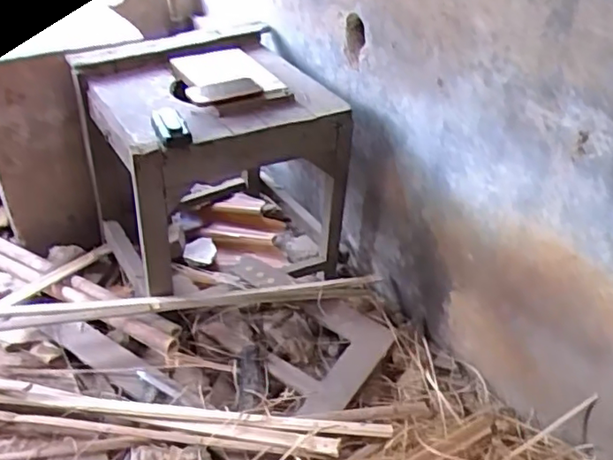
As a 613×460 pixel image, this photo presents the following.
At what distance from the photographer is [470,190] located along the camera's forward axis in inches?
42.72

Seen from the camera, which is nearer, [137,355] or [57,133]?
[137,355]

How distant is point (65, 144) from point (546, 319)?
107.8 centimetres

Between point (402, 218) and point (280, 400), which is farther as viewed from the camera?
point (402, 218)

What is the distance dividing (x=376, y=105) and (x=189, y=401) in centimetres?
65.8

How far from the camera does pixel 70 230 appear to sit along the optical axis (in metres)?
1.49

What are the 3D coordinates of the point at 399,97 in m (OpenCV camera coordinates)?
(0.173, -0.245, 1.168)

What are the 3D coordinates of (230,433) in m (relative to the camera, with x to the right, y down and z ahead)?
(-0.128, 0.344, 1.068)

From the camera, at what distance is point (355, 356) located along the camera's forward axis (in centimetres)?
118.8

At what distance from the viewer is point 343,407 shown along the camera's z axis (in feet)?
3.62

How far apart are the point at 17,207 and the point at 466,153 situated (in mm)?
1047

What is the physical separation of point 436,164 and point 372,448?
1.647 ft

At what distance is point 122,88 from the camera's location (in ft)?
4.23

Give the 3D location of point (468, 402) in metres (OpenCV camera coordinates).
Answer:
(0.295, 0.315, 1.148)

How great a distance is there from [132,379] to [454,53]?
2.652 ft

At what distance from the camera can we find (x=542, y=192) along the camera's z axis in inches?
37.34

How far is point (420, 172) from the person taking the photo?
1185mm

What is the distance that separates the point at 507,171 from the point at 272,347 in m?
0.57

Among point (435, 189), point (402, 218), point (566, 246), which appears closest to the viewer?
point (566, 246)

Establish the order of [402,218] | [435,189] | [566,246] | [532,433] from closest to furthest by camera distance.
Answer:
[566,246] < [532,433] < [435,189] < [402,218]

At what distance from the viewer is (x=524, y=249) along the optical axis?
1013mm

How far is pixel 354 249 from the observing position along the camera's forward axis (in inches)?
58.70

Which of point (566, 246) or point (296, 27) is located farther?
point (296, 27)
